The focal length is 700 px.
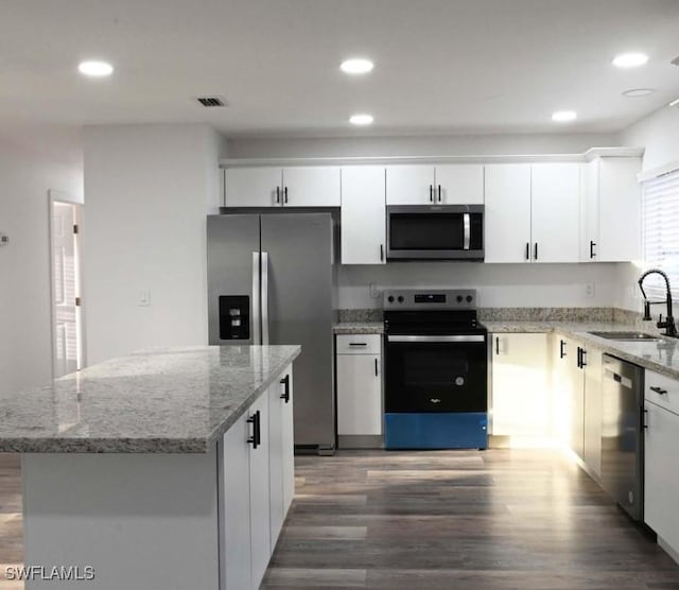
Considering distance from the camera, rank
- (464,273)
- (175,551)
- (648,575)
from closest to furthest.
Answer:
1. (175,551)
2. (648,575)
3. (464,273)

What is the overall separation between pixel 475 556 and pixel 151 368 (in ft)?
5.45

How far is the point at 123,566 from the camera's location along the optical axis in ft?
6.26

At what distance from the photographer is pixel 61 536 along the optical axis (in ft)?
6.24

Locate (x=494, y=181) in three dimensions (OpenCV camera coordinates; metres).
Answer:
(1.14, -0.83, 5.14)

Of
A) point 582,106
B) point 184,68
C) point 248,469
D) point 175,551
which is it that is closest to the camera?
point 175,551

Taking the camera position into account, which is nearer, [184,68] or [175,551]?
[175,551]

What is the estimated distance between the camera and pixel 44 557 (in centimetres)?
191

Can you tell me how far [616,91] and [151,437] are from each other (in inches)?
138

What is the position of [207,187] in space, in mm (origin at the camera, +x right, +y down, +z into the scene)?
(-929, -757, 4926)

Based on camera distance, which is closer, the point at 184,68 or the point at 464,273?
the point at 184,68

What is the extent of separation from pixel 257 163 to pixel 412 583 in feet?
10.9

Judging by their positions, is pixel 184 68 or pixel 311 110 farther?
pixel 311 110

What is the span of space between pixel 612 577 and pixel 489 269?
2928 mm

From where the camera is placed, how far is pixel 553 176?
5129 mm

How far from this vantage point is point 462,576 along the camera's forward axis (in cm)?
294

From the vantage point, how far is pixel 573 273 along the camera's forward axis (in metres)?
5.47

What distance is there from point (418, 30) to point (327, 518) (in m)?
2.41

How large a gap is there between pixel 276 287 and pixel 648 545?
8.97 ft

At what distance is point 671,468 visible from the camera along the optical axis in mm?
2926

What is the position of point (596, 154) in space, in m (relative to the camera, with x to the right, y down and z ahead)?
(1.83, -1.00, 4.97)

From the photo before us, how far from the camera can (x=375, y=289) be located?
18.1 ft

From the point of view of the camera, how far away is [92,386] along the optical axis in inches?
99.7
